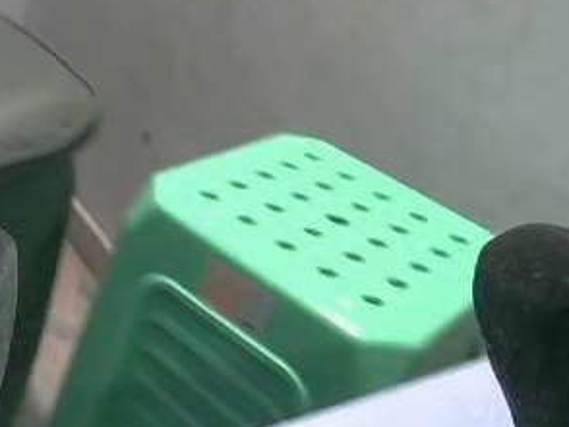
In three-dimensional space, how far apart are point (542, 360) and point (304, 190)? 24.5 in
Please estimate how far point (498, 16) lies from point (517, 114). 3.9 in
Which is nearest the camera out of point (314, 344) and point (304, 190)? point (314, 344)
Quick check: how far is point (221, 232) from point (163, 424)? 7.1 in
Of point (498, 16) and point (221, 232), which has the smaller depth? point (221, 232)
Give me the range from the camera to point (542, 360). 3.5 in
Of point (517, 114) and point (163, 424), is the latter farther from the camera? nope
